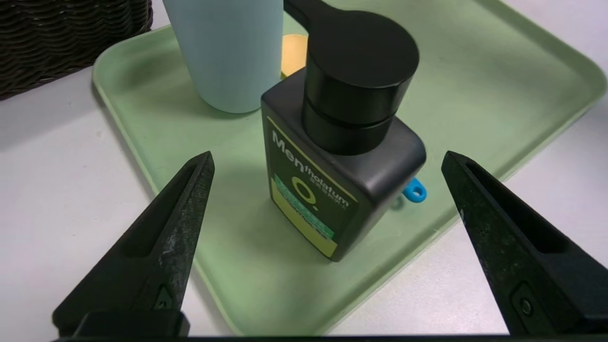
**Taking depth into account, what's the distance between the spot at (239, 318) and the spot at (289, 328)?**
That's roughly 2.9 centimeters.

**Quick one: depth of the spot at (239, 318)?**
Close to 17.3 centimeters.

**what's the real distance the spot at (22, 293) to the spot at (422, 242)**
23.9 centimeters or so.

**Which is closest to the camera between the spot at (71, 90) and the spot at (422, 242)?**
Should be the spot at (422, 242).

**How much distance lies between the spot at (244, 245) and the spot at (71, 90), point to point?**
Around 18.9 centimeters, point to point.

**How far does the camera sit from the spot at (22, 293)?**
About 17.3 centimeters from the camera.

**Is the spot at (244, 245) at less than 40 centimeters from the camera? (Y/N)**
Y

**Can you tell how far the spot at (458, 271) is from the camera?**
19.8 centimeters.

